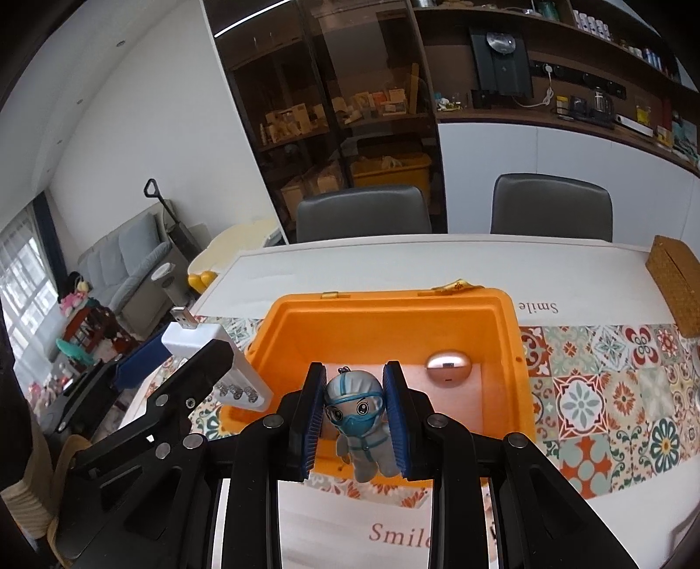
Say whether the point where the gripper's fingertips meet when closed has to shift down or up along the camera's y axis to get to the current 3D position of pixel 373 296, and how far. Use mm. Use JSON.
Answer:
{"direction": "up", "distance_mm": 43}

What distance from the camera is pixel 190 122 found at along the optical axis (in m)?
1.253

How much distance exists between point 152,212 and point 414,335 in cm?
244.7

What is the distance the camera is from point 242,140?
1341 mm

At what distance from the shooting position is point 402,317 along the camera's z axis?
0.315 meters

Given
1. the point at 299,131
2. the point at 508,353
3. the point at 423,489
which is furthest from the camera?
the point at 299,131

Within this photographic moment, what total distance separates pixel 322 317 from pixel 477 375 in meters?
0.227

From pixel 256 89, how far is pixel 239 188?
29.01 inches

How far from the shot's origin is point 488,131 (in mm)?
747

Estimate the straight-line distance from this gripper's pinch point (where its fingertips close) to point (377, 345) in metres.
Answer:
0.236

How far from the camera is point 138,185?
5.435 feet

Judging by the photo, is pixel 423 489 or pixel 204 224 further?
pixel 204 224

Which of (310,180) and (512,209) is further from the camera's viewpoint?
(310,180)

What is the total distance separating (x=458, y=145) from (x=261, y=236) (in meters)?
1.180

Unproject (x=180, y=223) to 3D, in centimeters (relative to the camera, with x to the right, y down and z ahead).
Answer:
(-133.3, -60.0, 169.6)

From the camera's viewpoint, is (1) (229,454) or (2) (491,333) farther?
(2) (491,333)

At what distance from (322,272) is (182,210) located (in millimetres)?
1889

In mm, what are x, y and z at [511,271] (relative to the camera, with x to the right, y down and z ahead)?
(327, -64, 493)

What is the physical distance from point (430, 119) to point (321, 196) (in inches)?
23.15

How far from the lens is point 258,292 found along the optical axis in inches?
25.24

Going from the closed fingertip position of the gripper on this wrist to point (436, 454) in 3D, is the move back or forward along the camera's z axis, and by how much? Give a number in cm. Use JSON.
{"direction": "back", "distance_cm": 6.2}

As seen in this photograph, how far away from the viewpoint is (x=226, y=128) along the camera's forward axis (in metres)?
1.284

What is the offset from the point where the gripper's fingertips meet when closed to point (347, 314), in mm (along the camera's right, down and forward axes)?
(-9, -20, 203)

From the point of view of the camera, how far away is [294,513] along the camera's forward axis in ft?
0.872

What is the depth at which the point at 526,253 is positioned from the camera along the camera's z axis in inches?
20.56

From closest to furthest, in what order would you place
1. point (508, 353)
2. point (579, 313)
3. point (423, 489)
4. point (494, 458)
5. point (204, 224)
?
point (494, 458), point (508, 353), point (423, 489), point (579, 313), point (204, 224)

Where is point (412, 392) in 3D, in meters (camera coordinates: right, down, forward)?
(0.021, 0.033, 0.093)
